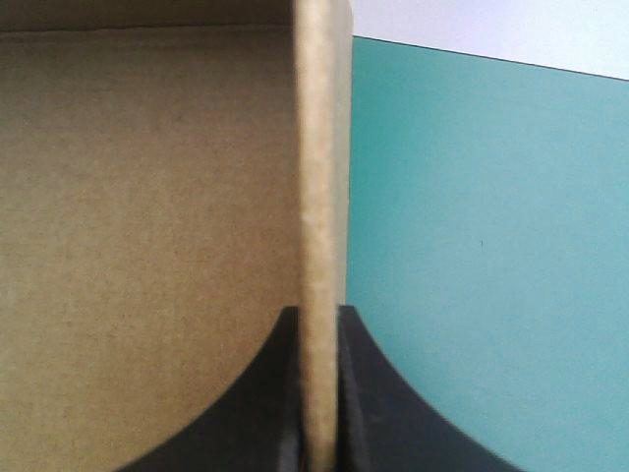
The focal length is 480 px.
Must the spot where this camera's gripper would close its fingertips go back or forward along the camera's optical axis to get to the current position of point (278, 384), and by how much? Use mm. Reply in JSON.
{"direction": "back", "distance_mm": 40}

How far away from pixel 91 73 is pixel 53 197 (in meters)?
0.045

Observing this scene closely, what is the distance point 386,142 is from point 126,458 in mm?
398

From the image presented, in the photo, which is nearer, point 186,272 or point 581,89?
point 186,272

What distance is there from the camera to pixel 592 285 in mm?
413

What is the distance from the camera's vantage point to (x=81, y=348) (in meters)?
0.178

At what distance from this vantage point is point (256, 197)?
0.542ft

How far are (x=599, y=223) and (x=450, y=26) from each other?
274 mm

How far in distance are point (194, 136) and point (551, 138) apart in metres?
0.414

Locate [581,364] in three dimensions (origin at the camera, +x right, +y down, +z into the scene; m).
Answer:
(0.213, 0.120, 0.390)

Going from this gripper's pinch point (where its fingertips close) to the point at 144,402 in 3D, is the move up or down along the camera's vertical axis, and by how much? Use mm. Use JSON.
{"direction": "down", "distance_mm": 36}

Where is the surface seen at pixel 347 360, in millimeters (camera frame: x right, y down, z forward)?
(6, 27, 90)

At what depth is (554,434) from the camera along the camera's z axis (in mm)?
373

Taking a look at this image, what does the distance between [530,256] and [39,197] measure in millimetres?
390

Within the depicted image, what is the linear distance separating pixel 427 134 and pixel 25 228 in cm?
40.6

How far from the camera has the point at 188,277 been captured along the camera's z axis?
0.561ft

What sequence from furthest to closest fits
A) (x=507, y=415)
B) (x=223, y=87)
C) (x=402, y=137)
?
(x=402, y=137) → (x=507, y=415) → (x=223, y=87)

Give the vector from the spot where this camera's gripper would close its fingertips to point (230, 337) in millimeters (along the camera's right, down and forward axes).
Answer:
(-31, 12, 50)

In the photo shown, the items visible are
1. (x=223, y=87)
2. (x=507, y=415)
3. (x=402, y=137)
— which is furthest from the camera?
(x=402, y=137)

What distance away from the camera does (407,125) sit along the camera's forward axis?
51.4 cm

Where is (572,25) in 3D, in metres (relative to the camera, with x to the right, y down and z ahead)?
(0.278, -0.202, 0.527)

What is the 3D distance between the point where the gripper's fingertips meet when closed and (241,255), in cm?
5.6

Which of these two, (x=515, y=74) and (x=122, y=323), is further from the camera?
(x=515, y=74)

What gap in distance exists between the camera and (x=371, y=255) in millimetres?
463

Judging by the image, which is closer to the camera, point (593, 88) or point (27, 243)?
point (27, 243)

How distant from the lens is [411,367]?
41.4cm

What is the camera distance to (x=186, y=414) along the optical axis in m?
0.177
